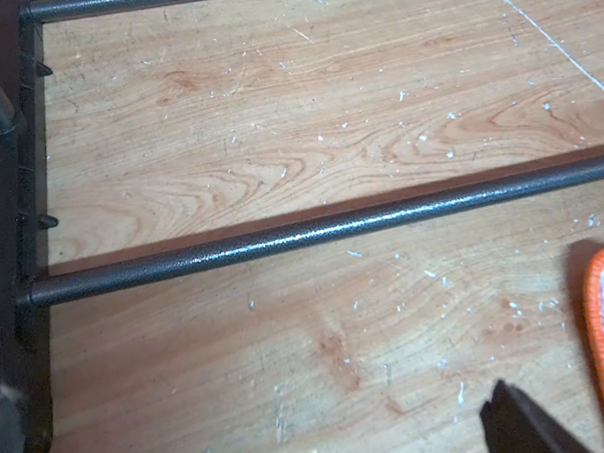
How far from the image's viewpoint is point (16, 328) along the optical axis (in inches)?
7.49

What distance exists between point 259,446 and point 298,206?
113 mm

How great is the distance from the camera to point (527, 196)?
0.898 ft

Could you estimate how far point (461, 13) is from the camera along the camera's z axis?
0.338 metres

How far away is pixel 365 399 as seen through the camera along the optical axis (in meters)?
0.226

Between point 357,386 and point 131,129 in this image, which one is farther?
point 131,129

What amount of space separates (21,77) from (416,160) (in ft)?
0.797

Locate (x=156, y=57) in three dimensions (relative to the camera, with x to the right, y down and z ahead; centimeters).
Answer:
(-10.0, -10.9, 28.6)

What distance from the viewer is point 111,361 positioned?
213 mm

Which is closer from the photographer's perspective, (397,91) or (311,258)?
(311,258)

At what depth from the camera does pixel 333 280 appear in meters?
0.245

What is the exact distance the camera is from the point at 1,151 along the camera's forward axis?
0.218 m

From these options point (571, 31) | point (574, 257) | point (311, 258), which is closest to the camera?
point (311, 258)

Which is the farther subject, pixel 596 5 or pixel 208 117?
pixel 596 5

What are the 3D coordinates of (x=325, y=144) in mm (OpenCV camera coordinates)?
(13, -48, 278)

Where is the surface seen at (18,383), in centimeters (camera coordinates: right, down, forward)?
(-11.8, 6.1, 18.1)

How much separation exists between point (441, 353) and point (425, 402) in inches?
0.94

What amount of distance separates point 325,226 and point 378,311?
0.047 meters

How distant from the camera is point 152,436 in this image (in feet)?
0.673

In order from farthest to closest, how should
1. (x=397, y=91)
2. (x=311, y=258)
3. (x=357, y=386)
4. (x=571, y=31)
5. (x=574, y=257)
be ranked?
(x=571, y=31), (x=397, y=91), (x=574, y=257), (x=311, y=258), (x=357, y=386)

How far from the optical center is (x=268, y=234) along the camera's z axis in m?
0.231

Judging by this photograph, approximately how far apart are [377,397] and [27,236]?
18.3 cm

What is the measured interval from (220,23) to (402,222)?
0.182 m
